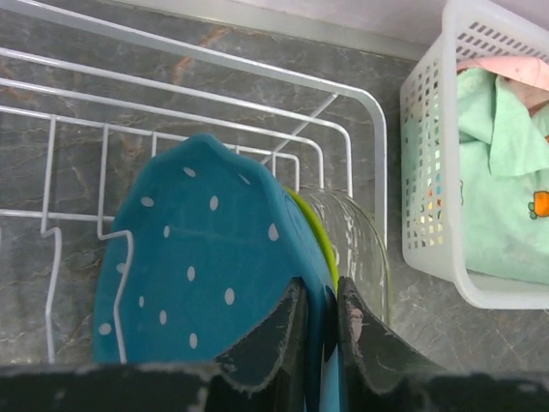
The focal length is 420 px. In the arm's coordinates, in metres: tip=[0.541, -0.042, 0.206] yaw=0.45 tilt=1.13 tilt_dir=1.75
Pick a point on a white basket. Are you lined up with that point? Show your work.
White basket: at (487, 31)
Spot straight below the gripper: (198, 297)
Gap right in the picture ≈ 0.226 m
Gap up in the picture ≈ 0.241 m
Picture right, in the arm's axes = (cos(yaw), sin(yaw)) = (cos(0.45), sin(0.45)) = (0.900, 0.435)
Picture up, in the arm's axes = (-sin(yaw), cos(yaw)) = (-0.435, 0.900)
Move = gap right · picture right + gap up · picture up = 0.226 · (0.900, 0.435) + 0.241 · (-0.435, 0.900) = (0.099, 0.315) m
New position = tip + move = (0.541, -0.042) + (0.099, 0.315) = (0.640, 0.273) m
Length of the move = √(0.099² + 0.315²) = 0.330 m
Lined up (within 0.02 m)? 0.330 ≥ 0.02, so no
